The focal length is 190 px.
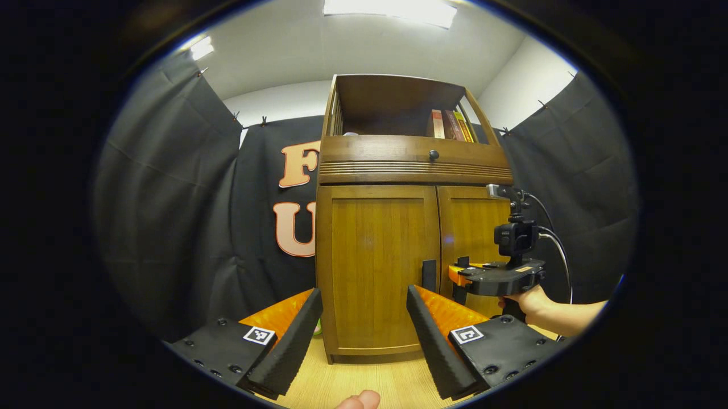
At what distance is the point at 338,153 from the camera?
0.433m

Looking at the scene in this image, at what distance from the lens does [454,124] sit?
609 millimetres

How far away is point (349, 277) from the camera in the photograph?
36.7 centimetres

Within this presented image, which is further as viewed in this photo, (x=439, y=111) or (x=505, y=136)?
(x=505, y=136)

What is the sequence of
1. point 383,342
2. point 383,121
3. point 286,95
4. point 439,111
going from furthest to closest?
1. point 286,95
2. point 383,121
3. point 439,111
4. point 383,342

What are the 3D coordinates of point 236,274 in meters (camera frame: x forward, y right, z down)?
(0.723, -0.661, 0.395)

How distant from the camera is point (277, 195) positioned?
3.014ft

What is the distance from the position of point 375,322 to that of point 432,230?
0.284m

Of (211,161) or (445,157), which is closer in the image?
(445,157)

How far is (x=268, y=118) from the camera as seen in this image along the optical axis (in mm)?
1109

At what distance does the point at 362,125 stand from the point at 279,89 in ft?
6.613

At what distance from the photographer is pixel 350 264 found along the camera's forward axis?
374mm

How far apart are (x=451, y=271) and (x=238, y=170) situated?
1158mm

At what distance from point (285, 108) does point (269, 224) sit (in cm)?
175.1

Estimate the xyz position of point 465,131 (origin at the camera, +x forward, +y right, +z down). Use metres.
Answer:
(0.594, 0.417, -0.352)

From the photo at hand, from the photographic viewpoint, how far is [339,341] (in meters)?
0.332

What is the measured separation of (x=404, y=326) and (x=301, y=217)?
734 mm

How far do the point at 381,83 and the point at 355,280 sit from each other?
2.766ft

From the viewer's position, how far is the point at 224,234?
729mm

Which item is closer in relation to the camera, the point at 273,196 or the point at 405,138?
the point at 405,138

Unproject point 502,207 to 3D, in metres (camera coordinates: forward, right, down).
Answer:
(0.408, 0.398, 0.000)

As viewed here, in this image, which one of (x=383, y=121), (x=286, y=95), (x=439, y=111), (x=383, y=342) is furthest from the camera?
(x=286, y=95)

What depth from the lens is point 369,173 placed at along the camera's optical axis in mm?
416
